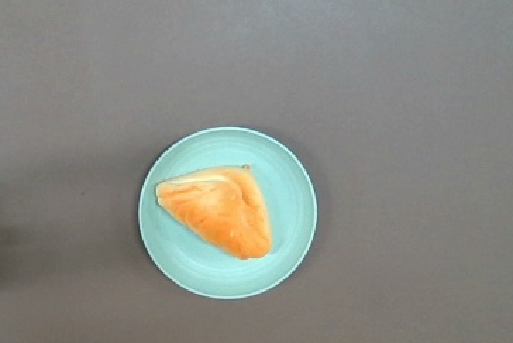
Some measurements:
Does the width of the green plate exceed 14 inches? Write 1 for yes and 0 for no.
Answer:
0
From where this photo was taken, how far away is the green plate?
Answer:
25.1 inches.
